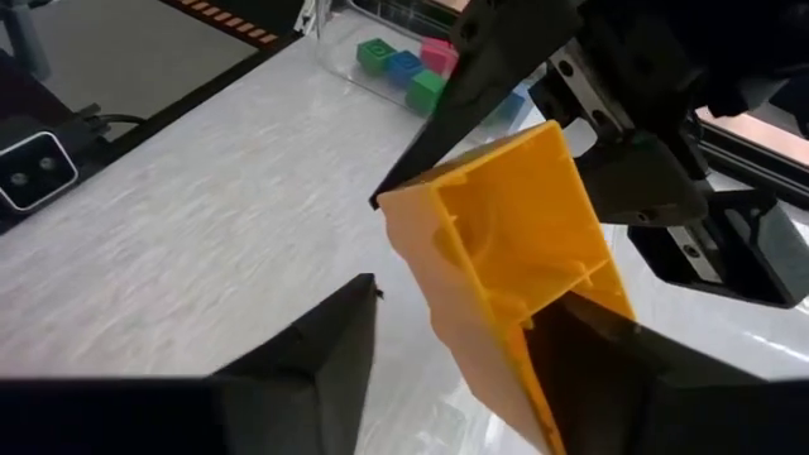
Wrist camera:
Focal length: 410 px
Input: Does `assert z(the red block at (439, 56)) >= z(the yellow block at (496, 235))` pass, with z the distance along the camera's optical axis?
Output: Yes.
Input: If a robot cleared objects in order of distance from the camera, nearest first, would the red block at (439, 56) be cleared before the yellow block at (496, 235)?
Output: No.
